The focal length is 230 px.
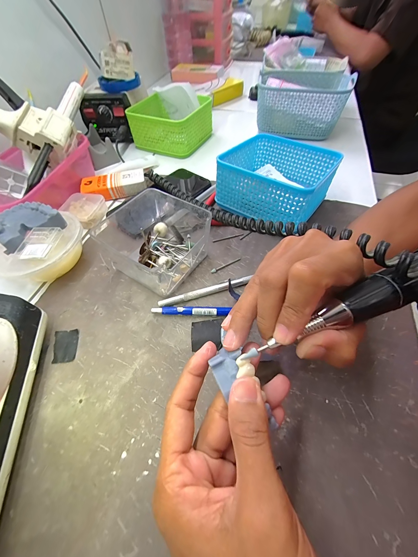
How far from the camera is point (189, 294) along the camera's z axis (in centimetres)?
24.9

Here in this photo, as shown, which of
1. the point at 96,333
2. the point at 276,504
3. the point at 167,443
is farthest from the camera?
the point at 96,333

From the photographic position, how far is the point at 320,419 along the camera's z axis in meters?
0.185

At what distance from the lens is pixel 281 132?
0.455 meters

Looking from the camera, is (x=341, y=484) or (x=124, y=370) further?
(x=124, y=370)

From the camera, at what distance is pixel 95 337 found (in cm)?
23.1

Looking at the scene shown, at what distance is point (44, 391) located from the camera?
0.667 feet

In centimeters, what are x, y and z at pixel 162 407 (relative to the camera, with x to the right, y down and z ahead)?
(-4.0, 11.0, 19.3)

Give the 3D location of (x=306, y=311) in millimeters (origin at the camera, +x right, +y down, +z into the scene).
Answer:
(54, 18, 127)

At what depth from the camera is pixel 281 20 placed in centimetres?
112.6

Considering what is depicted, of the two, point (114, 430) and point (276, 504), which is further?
point (114, 430)

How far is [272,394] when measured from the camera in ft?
0.469

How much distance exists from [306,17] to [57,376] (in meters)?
1.547

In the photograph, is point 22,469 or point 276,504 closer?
point 276,504

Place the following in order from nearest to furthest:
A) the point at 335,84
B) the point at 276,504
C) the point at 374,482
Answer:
the point at 276,504
the point at 374,482
the point at 335,84

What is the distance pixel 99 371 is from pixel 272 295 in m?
0.176

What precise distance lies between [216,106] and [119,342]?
61.4cm

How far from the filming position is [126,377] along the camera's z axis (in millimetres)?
208

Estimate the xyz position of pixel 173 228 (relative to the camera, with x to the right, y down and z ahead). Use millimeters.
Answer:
(-44, -61, 278)

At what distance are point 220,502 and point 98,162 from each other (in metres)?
0.494

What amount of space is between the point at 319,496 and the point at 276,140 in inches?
16.00

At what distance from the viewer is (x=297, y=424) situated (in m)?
0.182

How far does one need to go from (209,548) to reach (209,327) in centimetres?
14.9
